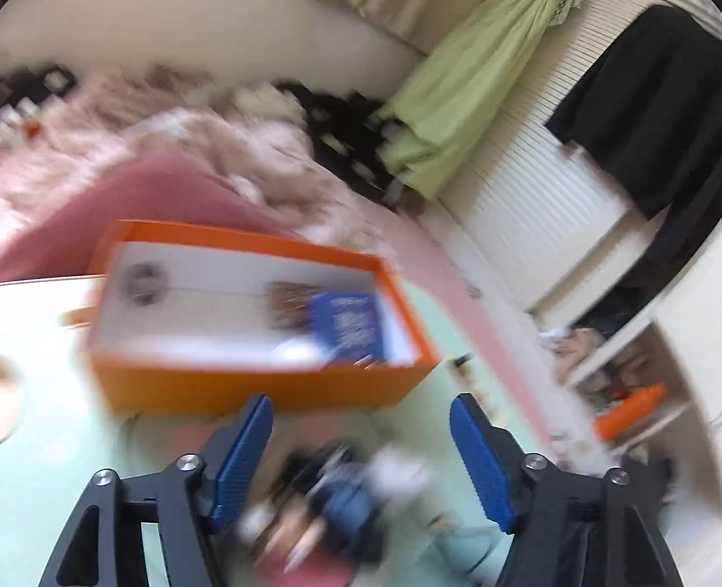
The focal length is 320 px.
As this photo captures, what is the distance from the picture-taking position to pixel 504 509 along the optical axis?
57 millimetres

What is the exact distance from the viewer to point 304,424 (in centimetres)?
20.6

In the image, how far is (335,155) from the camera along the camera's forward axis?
104.0 cm

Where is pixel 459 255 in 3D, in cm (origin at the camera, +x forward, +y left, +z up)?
(99.6, -32.1, 12.6)

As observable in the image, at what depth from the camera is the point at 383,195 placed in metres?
1.048

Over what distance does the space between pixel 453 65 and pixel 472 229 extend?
1.803 feet

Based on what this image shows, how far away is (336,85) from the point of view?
108.4 centimetres

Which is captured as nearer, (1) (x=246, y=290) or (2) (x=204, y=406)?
(2) (x=204, y=406)

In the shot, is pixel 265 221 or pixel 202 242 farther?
pixel 265 221

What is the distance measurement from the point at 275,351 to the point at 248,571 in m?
0.166

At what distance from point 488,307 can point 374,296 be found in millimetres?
722

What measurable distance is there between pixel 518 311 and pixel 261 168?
0.750 meters

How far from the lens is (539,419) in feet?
2.195

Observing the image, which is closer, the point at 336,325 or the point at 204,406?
the point at 204,406

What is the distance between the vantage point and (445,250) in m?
1.037

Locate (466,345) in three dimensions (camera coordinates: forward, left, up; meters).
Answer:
(0.379, -0.134, -0.064)

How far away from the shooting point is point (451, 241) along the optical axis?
1.022 metres

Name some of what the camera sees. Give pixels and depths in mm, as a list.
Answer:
- blue case (348, 328): 251 mm
- brown card pack (287, 302): 275 mm
